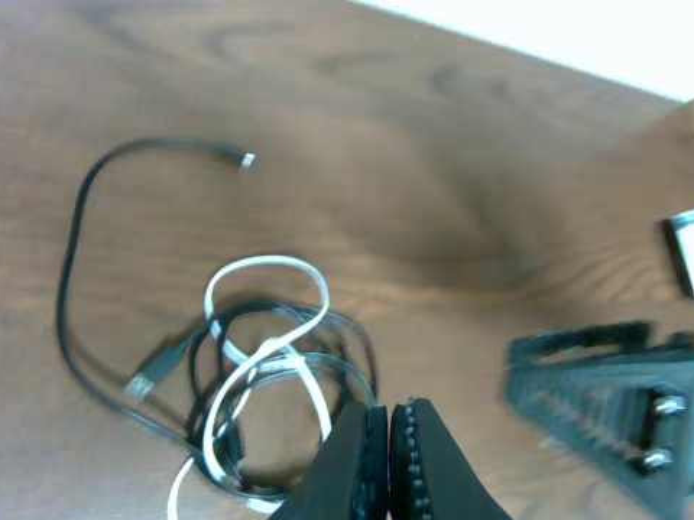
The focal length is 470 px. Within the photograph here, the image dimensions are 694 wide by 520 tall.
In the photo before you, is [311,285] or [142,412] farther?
[311,285]

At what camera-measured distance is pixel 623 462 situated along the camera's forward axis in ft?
0.552

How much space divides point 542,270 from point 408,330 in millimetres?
189

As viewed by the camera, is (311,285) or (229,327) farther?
(311,285)

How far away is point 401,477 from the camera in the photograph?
0.244ft

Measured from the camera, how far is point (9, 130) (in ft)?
1.116

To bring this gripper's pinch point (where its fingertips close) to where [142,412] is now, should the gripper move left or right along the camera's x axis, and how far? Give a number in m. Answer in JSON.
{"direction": "left", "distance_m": 0.140}

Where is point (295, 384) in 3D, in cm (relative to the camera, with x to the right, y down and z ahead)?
(-3.8, 9.4, 35.9)

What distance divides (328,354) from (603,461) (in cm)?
23.4

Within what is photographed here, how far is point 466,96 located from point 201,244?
13.79 inches

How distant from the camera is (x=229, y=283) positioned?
365mm

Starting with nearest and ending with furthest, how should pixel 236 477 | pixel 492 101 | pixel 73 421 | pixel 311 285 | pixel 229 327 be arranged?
pixel 73 421, pixel 236 477, pixel 229 327, pixel 311 285, pixel 492 101

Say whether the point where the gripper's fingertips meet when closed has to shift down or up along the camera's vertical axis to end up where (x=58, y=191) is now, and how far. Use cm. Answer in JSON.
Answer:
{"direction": "up", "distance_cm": 8.1}

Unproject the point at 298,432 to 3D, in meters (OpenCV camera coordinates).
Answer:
(-0.035, 0.127, 0.349)

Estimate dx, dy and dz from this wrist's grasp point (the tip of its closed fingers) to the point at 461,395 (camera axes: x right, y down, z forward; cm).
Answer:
(9.5, 8.7, 31.6)

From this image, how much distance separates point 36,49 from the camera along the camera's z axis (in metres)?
0.365

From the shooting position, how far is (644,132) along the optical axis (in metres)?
0.676

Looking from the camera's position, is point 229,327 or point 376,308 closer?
point 229,327

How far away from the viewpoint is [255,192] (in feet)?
1.299

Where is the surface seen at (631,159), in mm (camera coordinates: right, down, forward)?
(408, -144, 637)

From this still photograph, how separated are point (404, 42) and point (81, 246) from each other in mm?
386

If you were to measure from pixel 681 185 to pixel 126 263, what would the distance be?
2.478 feet

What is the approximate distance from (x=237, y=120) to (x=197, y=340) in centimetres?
18.9

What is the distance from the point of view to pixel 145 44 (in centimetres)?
40.0

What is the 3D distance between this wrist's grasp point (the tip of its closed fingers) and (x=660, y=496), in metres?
0.132

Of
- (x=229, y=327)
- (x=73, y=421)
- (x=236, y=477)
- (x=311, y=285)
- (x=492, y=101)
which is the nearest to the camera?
(x=73, y=421)

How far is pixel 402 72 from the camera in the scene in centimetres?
50.6
